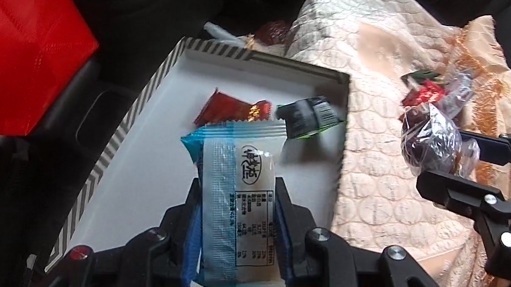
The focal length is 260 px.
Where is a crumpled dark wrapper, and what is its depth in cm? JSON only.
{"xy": [305, 117], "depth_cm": 26.0}
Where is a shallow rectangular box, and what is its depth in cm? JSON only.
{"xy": [123, 135], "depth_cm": 25.9}
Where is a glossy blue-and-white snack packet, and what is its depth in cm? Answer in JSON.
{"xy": [238, 203], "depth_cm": 9.9}
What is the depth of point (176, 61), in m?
0.33
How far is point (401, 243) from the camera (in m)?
0.20
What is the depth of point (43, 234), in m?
0.43
